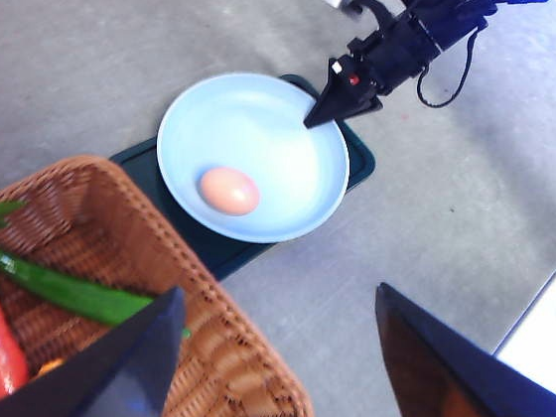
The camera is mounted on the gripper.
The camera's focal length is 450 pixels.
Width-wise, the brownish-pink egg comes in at 6 cm.
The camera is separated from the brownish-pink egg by 44 cm.
